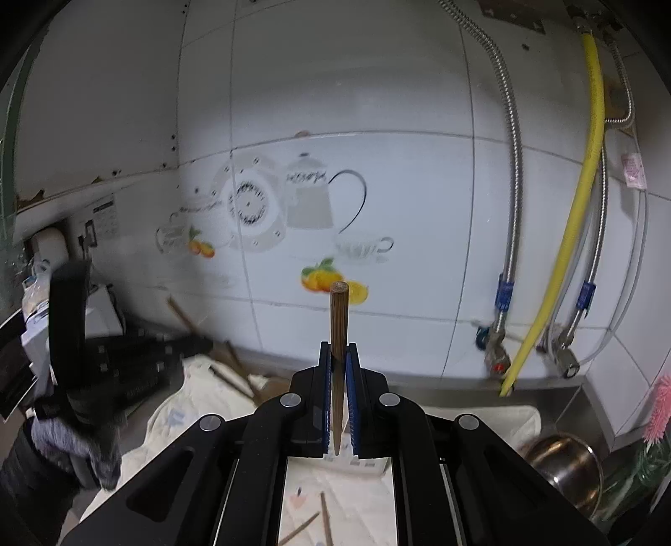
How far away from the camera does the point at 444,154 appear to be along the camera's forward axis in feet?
0.85

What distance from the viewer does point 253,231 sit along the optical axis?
0.37 metres

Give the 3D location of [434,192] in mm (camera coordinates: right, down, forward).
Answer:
(120, -112, 281)

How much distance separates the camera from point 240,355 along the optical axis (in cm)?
46.1

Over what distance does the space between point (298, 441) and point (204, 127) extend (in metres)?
0.43

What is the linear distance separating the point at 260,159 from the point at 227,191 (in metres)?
0.08

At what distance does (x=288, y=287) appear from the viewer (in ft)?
1.30

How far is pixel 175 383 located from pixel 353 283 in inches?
10.32

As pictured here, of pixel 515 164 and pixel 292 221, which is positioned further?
pixel 292 221

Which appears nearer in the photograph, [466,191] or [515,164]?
[515,164]

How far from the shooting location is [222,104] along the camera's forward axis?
11.60 inches

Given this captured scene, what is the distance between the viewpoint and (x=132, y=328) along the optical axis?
1.795ft

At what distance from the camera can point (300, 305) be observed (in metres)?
0.40

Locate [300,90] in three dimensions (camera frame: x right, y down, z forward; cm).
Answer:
(-4.4, -25.6, 26.6)

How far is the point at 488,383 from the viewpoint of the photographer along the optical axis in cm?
35.5

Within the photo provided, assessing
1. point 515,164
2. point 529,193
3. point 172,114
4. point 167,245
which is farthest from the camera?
point 167,245

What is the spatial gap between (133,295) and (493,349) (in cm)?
80.8

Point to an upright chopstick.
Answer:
(338, 319)
